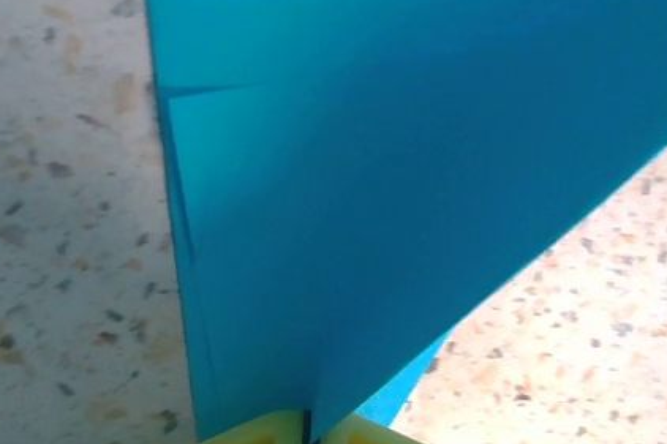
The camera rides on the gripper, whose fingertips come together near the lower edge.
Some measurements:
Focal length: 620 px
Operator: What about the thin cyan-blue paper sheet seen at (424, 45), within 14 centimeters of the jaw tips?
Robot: Yes
